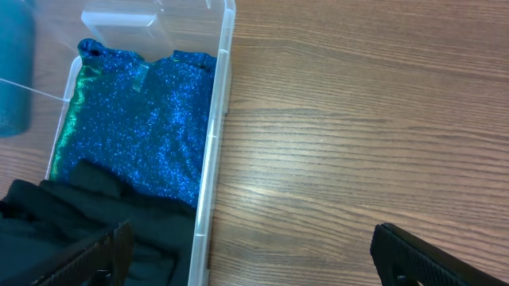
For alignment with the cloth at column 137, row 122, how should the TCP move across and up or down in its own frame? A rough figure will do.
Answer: Left by 136 millimeters; down by 33 millimeters.
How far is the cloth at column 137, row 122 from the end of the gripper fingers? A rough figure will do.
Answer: 252 millimeters.
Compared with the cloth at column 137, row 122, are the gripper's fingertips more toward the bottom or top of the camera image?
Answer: Bottom.
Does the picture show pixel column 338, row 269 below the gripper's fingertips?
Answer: Yes.
